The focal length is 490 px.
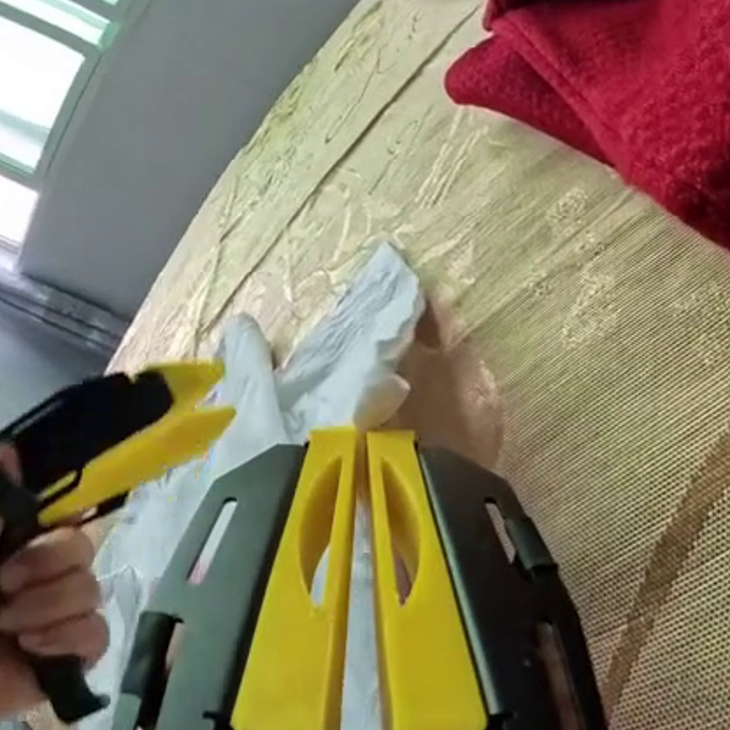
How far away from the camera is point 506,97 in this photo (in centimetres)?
30.3

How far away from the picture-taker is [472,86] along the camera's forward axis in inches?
12.85

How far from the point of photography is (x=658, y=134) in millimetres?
127

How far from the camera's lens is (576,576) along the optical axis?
0.17 metres

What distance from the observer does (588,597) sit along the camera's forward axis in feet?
0.53
